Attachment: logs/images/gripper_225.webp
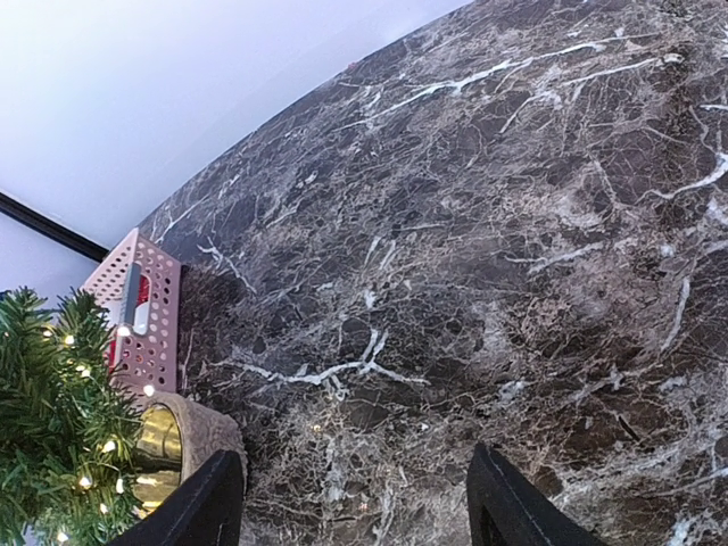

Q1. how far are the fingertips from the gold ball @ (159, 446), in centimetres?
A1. 24.3 centimetres.

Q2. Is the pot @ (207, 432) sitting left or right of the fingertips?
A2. Left.

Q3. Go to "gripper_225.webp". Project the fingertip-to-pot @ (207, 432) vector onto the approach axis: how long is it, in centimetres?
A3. 11.7 centimetres.

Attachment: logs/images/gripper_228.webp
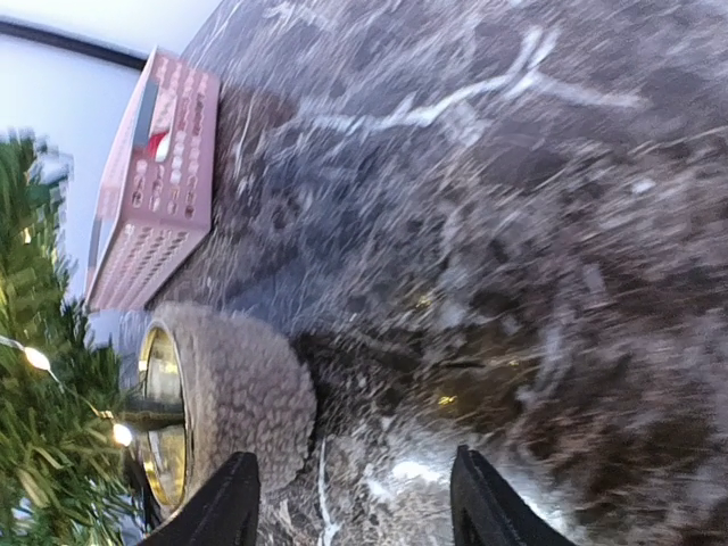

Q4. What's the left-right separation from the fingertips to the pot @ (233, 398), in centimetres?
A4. 4.8 centimetres left.

